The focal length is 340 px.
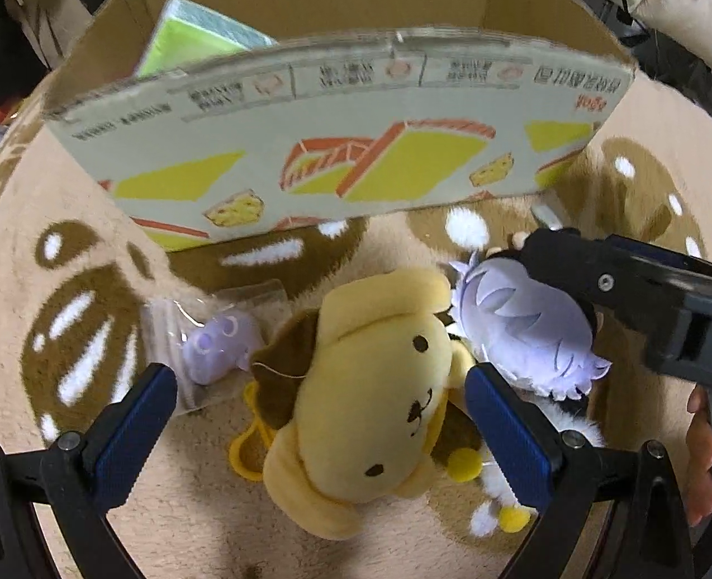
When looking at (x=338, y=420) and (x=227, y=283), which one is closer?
(x=338, y=420)

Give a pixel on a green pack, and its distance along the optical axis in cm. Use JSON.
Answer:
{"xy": [192, 42], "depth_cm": 8.4}

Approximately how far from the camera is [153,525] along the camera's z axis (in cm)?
12.4

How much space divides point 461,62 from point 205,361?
0.159 meters

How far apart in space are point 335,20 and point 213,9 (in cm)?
8.4

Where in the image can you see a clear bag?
(214,344)

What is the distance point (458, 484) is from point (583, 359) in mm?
82

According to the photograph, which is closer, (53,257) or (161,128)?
(161,128)

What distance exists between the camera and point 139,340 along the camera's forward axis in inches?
6.03

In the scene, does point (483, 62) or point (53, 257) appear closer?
point (483, 62)

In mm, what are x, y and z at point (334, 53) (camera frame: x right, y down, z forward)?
(-4, -64, 78)

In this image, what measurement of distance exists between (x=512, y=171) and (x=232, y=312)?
0.160m

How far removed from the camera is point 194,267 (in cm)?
16.8

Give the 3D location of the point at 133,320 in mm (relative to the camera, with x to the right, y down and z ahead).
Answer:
(-117, 18, 156)

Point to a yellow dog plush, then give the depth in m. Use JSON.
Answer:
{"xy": [371, 400], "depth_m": 0.108}

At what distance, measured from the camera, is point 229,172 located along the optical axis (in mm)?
119

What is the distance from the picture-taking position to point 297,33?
7.37 inches

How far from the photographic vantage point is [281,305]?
0.543 feet

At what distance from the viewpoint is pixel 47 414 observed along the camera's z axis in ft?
0.429

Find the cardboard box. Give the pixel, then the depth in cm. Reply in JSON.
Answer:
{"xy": [326, 137], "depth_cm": 11.4}

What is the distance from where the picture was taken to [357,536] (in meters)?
0.134
